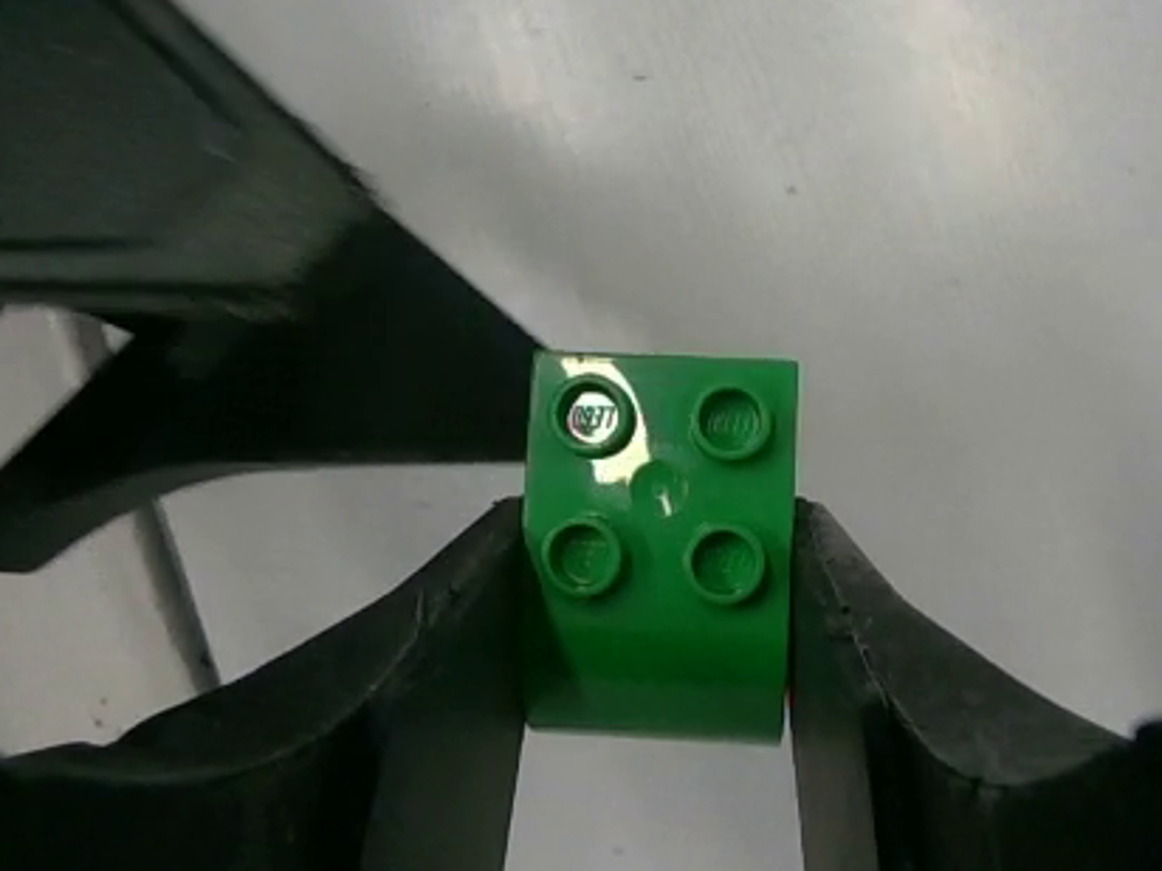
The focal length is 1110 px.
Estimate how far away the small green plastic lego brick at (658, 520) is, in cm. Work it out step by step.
Actual size ~ 4.6 cm
Endpoints: (650, 733), (665, 356)
Size in the image = sqrt((665 - 650)**2 + (733 - 356)**2) = 377 px
Depth = focal length * actual size / size in the image = 1110 * 4.6 / 377 = 13.5 cm
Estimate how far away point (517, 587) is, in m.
0.128
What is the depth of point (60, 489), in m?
0.192
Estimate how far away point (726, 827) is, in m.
0.392
